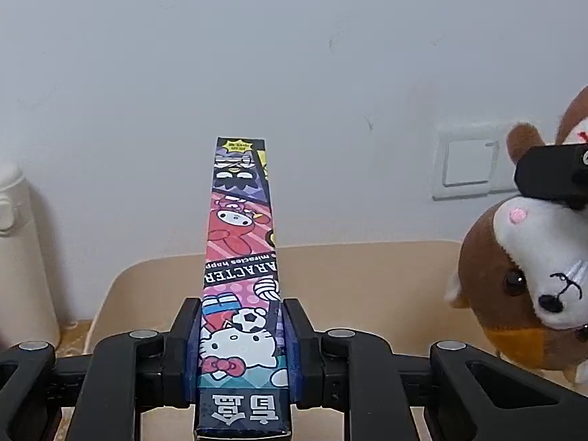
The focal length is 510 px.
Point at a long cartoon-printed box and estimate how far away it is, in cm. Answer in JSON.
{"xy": [242, 261], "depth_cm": 14.2}
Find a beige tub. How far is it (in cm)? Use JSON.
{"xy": [379, 265], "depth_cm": 39.9}
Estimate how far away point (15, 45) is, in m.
0.388
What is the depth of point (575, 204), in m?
0.139
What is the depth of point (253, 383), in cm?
10.4
